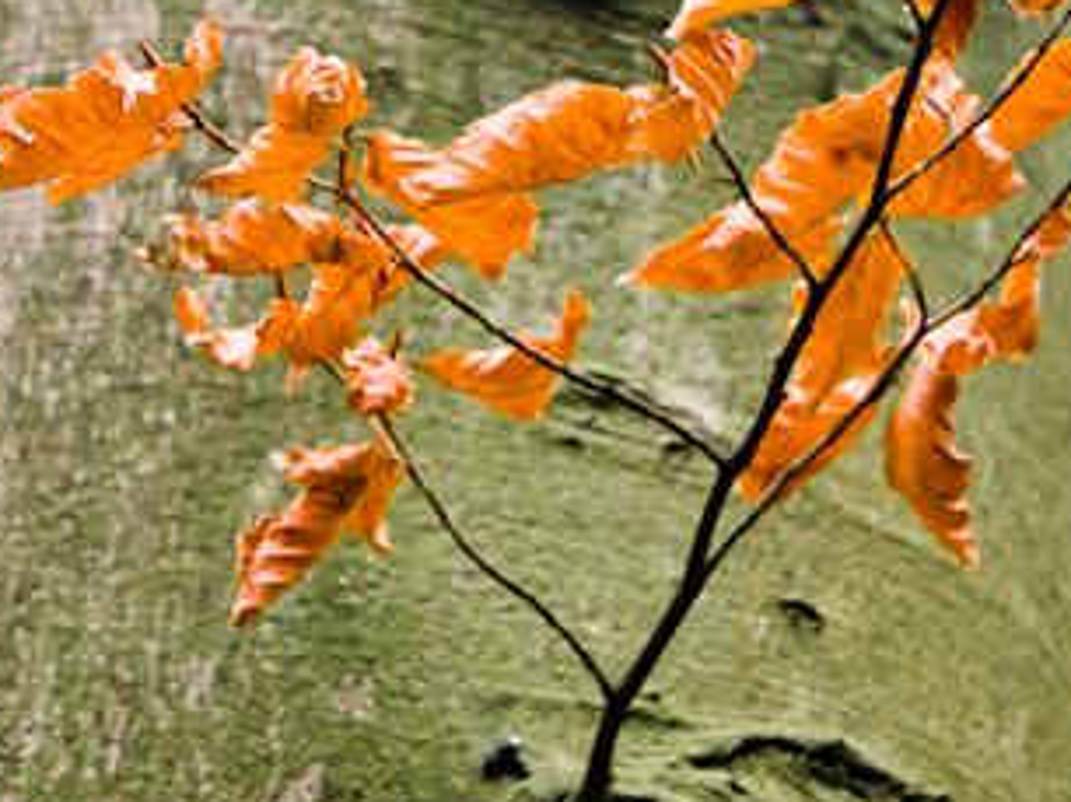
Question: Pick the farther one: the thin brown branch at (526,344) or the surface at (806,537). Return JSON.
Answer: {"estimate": "surface at (806,537)"}

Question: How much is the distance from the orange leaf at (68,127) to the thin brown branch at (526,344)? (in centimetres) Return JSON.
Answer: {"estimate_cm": 10.6}

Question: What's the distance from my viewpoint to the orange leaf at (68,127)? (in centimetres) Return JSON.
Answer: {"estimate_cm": 48.8}

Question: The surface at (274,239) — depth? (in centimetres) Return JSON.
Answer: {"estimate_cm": 51.3}

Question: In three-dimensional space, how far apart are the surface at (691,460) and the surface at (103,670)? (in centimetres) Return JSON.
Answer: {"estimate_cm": 16.1}

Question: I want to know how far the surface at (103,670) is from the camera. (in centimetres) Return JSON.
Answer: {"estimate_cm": 58.6}

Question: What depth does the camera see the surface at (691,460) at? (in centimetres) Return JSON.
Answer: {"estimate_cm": 63.3}

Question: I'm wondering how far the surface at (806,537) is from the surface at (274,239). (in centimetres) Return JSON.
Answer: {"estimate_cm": 19.1}

